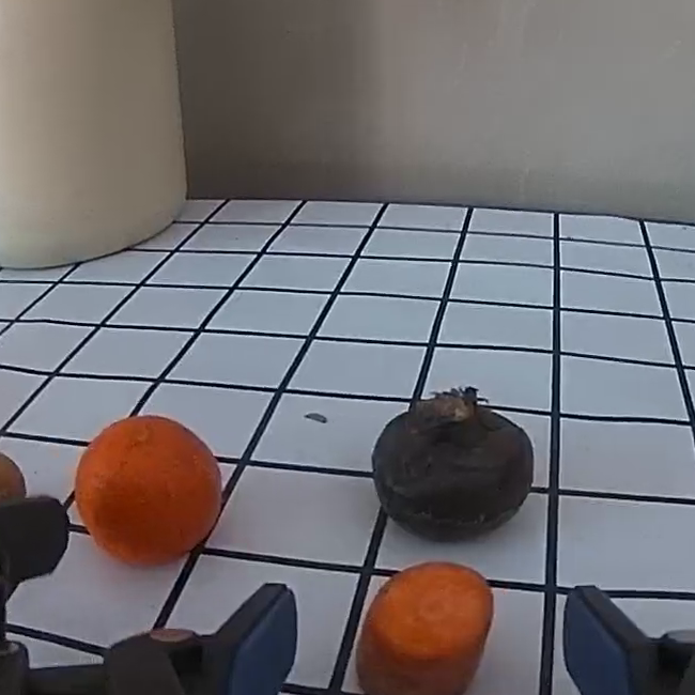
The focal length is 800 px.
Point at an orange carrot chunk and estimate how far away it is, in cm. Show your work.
Position in the image: (426, 635)
Opposite edges: (364, 618), (484, 653)
Apparent span = √((484 - 364)² + (653 - 618)²) = 125 px
Actual span ≈ 2.6 cm
Depth = focal length · actual span / apparent span = 800 · 2.6 / 125 = 16.6 cm
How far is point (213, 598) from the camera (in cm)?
19.8
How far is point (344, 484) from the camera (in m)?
0.238
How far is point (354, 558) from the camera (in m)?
0.212
